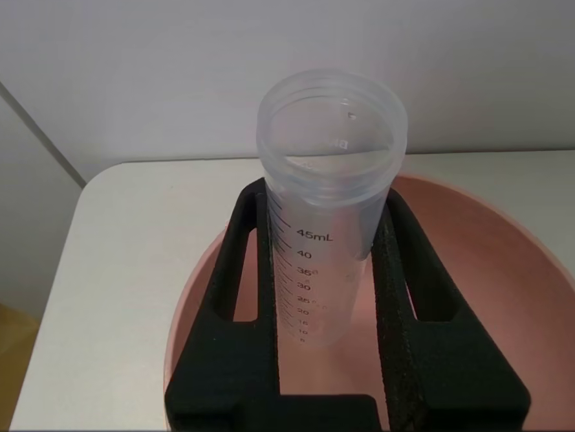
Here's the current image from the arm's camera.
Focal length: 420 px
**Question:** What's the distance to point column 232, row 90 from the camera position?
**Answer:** 0.222 m

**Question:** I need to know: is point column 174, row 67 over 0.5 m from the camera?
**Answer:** nope

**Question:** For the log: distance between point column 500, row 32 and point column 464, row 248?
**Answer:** 0.103 m

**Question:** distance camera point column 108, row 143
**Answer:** 0.258 m

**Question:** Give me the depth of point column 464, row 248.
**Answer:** 0.182 m

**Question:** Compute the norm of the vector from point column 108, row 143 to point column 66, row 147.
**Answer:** 0.027 m

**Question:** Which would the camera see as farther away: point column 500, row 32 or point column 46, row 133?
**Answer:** point column 46, row 133

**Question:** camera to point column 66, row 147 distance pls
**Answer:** 0.259 m

